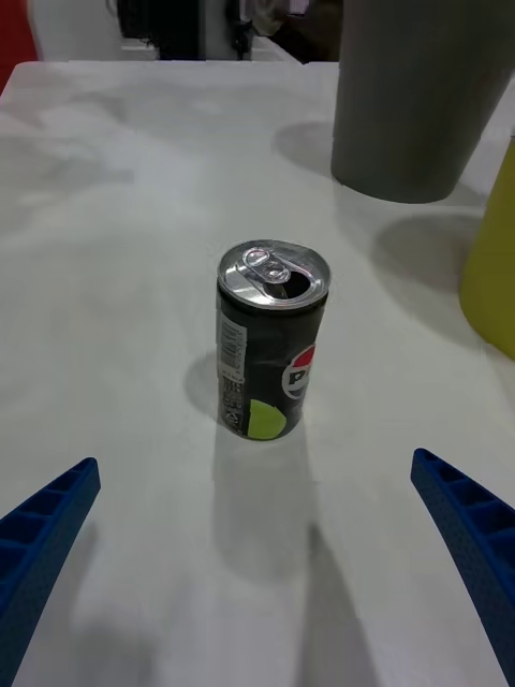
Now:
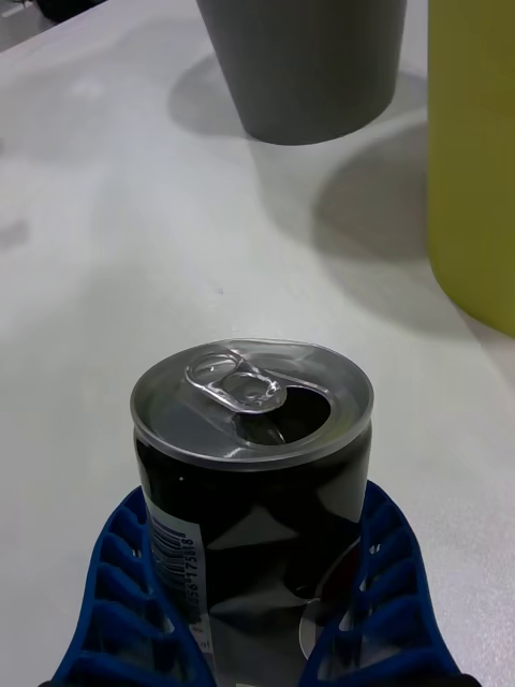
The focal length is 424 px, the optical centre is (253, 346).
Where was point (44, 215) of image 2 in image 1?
[152, 170]
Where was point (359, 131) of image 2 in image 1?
[422, 205]
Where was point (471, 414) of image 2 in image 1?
[470, 394]
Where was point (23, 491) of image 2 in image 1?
[86, 335]
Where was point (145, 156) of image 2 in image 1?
[247, 163]
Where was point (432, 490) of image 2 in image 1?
[431, 430]
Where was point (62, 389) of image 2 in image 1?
[140, 281]
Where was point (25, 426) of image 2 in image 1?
[99, 295]
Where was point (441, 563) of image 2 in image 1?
hidden
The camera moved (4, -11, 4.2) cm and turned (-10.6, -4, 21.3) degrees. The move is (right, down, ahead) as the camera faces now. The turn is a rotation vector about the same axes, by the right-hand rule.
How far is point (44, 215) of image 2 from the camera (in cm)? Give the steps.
In image 1: (152, 170)
Lens distortion: small
Without the rotation = (152, 170) rotated by (10.6, 4, -21.3) degrees = (99, 125)
Parallax in y = 125 − 215 = -90 px
Pixels from centre = 125 − 346 = -221 px
Depth = (focal length × move down − pixels from centre × move ahead) / parallax = (424 × (-11) − (-221) × 4.2) / (-90) = (-4664 − (-928.2)) / (-90) = -3735.8 / (-90) = 41.5 cm
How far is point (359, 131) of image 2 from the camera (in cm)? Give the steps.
In image 1: (422, 205)
Lens distortion: small
Without the rotation = (422, 205) rotated by (10.6, 4, -21.3) degrees = (388, 40)
Parallax in y = 40 − 131 = -91 px
Pixels from centre = 40 − 346 = -306 px
Depth = (focal length × move down − pixels from centre × move ahead) / parallax = (424 × (-11) − (-306) × 4.2) / (-91) = (-4664 − (-1285.2)) / (-91) = -3378.8 / (-91) = 37.1 cm
